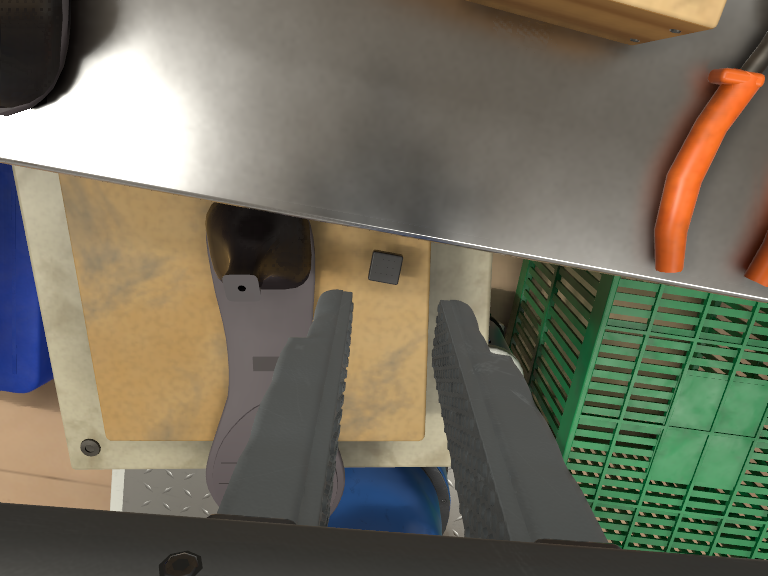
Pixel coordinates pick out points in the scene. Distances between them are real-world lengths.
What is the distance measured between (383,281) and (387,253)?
0.046 ft

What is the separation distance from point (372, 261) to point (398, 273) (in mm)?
14

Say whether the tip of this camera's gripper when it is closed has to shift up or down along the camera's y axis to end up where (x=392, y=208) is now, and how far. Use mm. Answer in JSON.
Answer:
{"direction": "up", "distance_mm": 45}

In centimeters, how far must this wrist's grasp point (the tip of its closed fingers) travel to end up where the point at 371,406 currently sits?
13.2

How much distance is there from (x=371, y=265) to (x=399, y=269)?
0.01 m

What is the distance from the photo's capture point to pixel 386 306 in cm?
31.0

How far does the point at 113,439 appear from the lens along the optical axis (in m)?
0.33

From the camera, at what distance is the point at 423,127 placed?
220 mm

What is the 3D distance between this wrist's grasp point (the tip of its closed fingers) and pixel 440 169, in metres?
0.06

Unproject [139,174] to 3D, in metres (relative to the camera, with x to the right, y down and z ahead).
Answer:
(-0.094, -0.043, 0.225)

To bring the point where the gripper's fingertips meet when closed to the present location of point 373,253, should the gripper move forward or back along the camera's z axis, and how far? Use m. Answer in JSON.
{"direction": "forward", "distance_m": 0.077}

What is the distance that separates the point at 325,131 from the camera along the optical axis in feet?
0.72

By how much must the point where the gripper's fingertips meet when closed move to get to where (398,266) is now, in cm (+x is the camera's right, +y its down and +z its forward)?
(0.4, -2.4, 7.9)

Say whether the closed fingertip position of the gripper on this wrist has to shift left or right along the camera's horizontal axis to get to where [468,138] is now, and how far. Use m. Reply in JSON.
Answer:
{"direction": "right", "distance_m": 0.029}

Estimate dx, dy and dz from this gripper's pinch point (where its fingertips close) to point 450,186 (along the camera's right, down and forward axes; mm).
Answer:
(22, -53, 19)

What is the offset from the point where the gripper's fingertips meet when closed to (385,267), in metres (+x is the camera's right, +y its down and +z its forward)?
(-0.002, -0.024, 0.079)

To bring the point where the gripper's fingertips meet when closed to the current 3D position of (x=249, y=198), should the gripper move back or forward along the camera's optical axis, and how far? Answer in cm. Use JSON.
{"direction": "forward", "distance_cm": 2.0}

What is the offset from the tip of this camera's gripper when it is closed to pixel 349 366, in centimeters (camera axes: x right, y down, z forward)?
(-2.2, 2.9, 11.3)

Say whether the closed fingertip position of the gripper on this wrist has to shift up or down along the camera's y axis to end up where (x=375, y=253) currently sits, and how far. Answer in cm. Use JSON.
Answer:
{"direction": "up", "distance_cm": 3.0}

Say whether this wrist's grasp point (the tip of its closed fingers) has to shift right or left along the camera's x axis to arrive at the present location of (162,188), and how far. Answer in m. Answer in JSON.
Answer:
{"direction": "left", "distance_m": 0.089}
